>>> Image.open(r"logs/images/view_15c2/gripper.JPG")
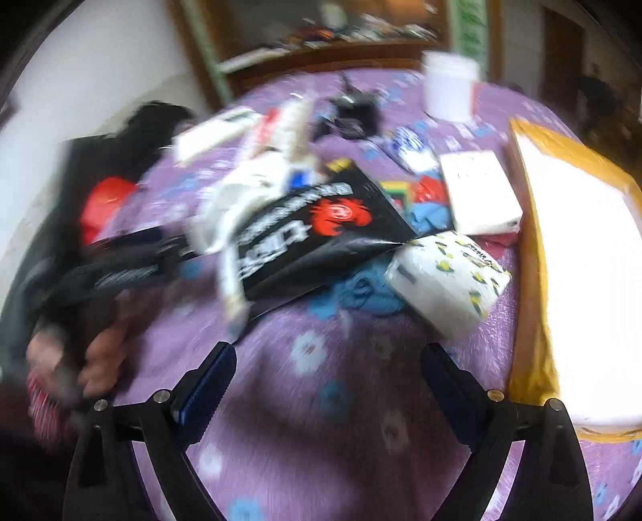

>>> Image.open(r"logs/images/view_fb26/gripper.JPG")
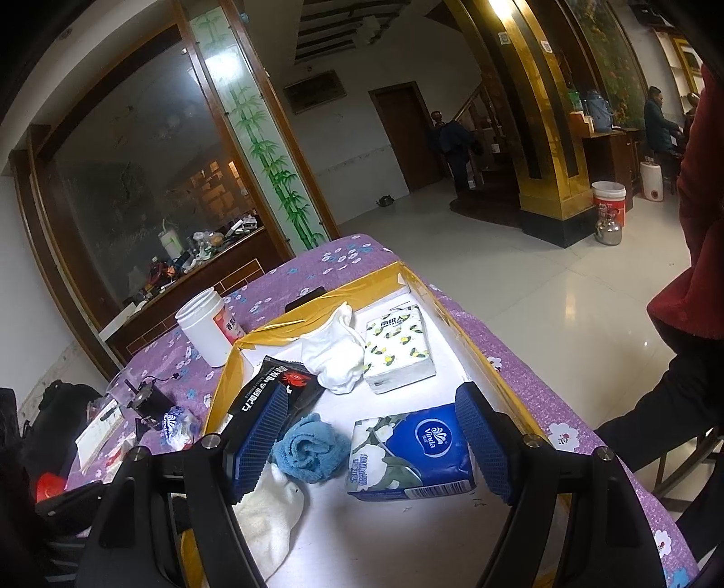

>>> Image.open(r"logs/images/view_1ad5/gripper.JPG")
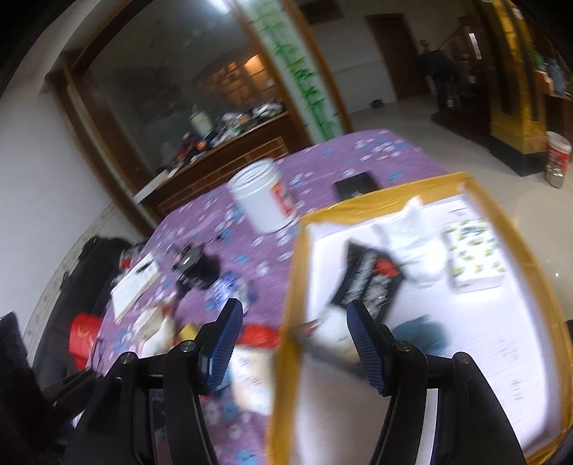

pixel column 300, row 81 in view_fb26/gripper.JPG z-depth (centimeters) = 326.7
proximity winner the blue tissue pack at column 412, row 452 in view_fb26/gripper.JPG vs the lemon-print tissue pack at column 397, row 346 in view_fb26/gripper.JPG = blue tissue pack
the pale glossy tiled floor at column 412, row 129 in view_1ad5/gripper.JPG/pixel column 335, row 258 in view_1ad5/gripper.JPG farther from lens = pale glossy tiled floor at column 412, row 129 in view_1ad5/gripper.JPG
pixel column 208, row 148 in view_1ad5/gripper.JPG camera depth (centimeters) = 115.4
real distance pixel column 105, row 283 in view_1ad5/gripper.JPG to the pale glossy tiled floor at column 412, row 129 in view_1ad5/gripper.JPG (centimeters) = 347.3
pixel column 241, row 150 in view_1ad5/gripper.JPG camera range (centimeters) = 113.1
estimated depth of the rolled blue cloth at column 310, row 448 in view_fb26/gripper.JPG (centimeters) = 16.5
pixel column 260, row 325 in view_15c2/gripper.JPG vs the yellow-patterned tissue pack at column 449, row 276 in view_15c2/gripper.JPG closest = yellow-patterned tissue pack at column 449, row 276 in view_15c2/gripper.JPG
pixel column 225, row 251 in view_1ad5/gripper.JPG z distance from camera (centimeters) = 40.9
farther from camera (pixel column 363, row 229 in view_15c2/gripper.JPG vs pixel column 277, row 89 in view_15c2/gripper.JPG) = pixel column 277, row 89 in view_15c2/gripper.JPG
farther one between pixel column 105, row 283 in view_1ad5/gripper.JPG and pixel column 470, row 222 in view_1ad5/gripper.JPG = pixel column 105, row 283 in view_1ad5/gripper.JPG
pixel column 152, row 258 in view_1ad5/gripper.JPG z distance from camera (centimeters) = 56.6
